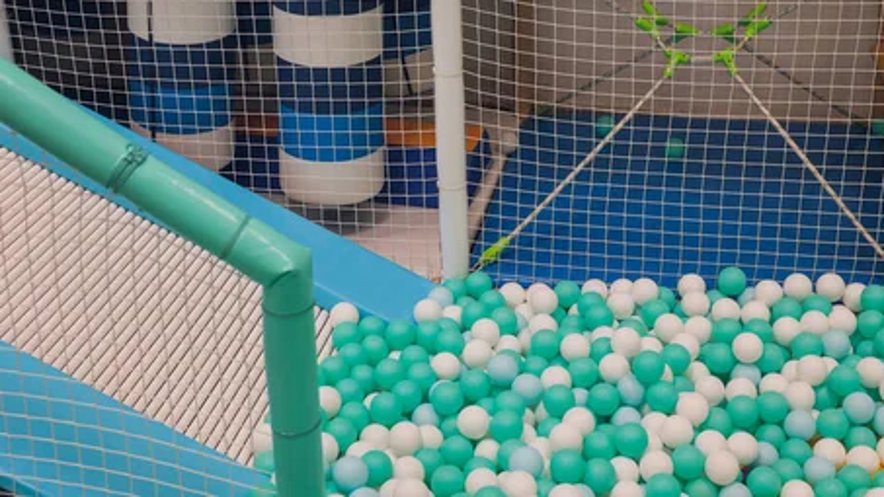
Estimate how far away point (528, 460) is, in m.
2.68
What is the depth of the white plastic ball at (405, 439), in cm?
279.7
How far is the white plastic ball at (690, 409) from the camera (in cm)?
282.6
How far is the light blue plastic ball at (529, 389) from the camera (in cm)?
292.2
